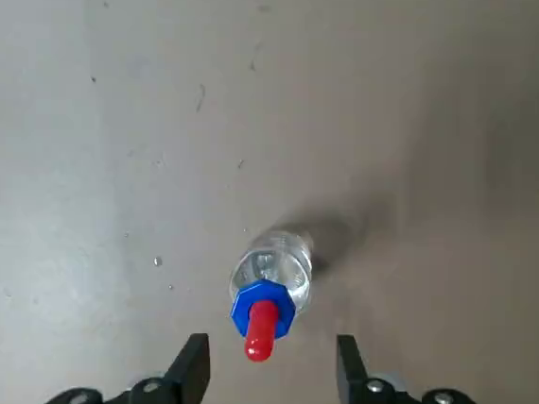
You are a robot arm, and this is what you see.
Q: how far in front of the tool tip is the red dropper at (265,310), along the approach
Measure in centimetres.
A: about 4.3 centimetres
